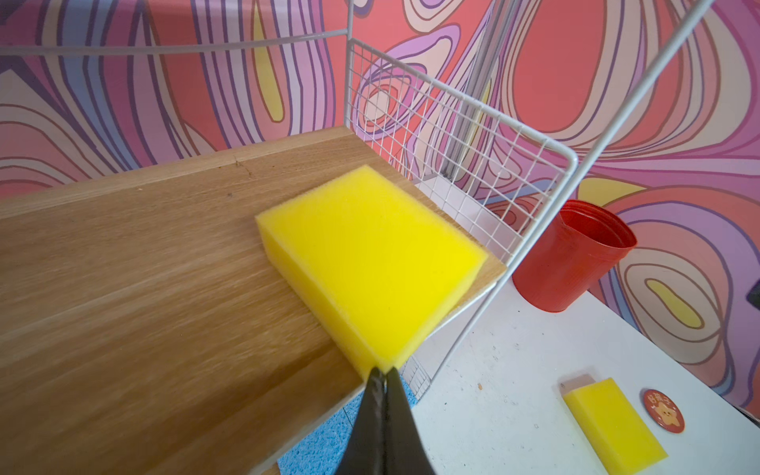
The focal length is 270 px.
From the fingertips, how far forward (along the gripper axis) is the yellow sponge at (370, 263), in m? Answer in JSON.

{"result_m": 0.034}

